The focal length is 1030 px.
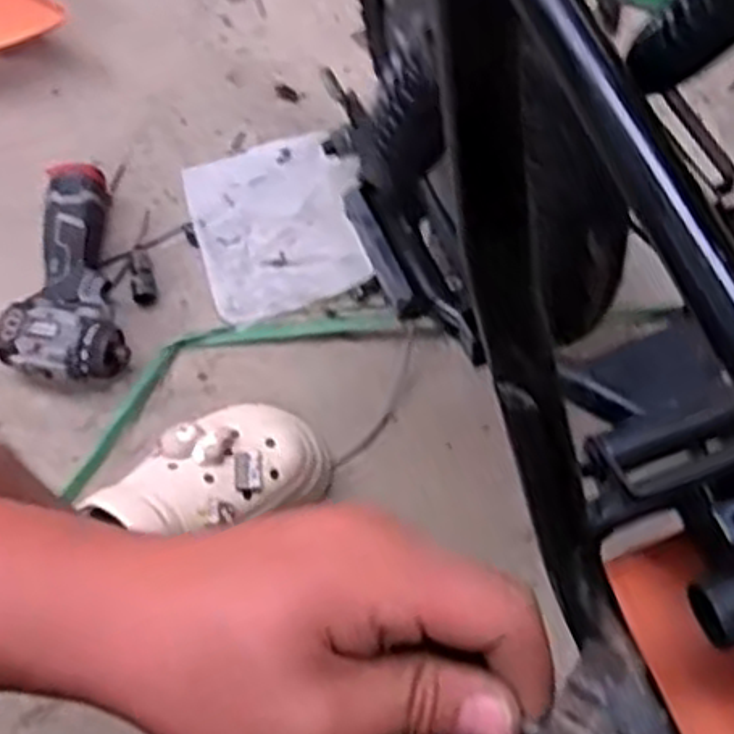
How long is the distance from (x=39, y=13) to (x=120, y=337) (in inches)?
14.39

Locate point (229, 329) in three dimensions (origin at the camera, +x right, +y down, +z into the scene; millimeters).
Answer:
(-129, -36, 977)

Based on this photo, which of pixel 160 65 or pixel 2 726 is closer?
pixel 2 726

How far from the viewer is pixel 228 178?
103.6cm

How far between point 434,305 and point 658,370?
0.149 metres

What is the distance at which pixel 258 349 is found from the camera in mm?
984

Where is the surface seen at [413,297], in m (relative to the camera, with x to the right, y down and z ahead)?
(0.032, -0.046, 0.680)

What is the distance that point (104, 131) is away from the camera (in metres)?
1.065

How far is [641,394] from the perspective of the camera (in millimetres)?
619

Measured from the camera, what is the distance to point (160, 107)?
1081 mm

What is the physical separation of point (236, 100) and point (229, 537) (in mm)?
860

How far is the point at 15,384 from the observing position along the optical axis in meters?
0.964

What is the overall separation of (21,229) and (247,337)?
260 mm

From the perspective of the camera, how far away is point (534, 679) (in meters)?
0.281

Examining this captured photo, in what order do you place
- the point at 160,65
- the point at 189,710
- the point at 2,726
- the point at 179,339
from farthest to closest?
1. the point at 160,65
2. the point at 179,339
3. the point at 2,726
4. the point at 189,710

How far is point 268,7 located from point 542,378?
777mm

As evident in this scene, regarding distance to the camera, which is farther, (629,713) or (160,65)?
(160,65)

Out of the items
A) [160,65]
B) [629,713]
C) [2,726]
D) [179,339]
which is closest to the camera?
[629,713]

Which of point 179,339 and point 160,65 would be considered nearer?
point 179,339

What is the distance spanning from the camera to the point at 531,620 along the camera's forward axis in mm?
278

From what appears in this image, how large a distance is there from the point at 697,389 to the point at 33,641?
17.32 inches

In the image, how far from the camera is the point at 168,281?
1.013m

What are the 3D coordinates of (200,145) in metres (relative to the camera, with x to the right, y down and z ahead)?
(-0.172, -0.230, 1.067)
